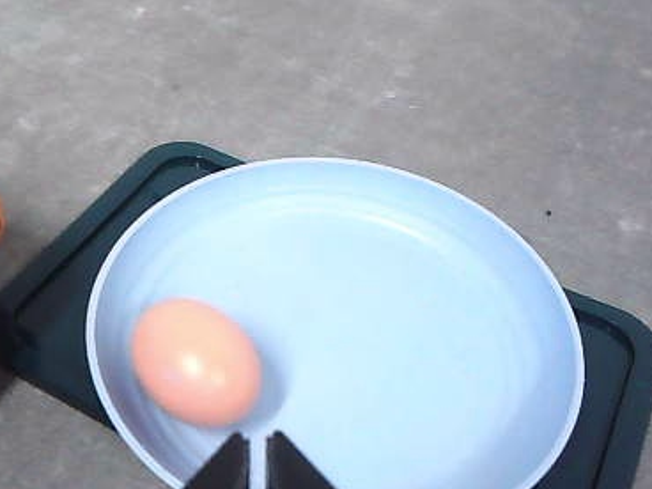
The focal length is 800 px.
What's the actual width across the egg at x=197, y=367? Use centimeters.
5.4
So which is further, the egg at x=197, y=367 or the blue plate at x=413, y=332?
blue plate
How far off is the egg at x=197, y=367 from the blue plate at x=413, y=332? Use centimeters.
10.8
